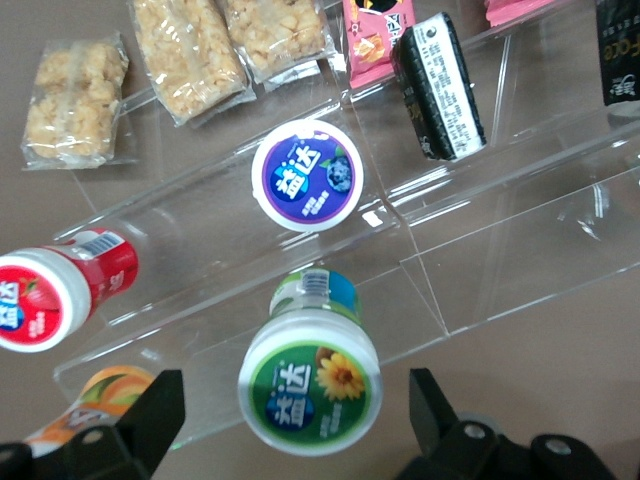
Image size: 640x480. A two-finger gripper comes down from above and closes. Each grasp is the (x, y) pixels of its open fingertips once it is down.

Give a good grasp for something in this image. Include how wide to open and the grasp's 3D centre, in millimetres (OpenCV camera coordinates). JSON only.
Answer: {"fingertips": [[244, 180], [374, 172]], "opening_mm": 72, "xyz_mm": [-8, -36, 215]}

